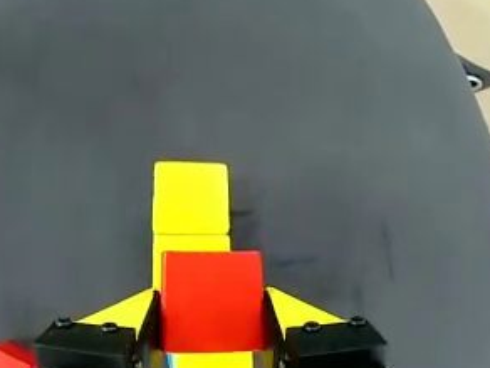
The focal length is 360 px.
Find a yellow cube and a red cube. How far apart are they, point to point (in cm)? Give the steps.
Yellow cube: at (188, 189), depth ≈ 14.0 cm
Red cube: at (210, 289), depth ≈ 11.0 cm
Offset across the image ≈ 3.2 cm
Depth offset = 14.0 - 11.0 = 3.0 cm
Straight-line distance = sqrt(offset across the image^2 + depth offset^2) = sqrt(3.2^2 + 3.0^2) = 4.4 cm
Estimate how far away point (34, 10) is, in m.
0.285
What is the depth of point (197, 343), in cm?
10.3
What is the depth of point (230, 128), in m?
0.256
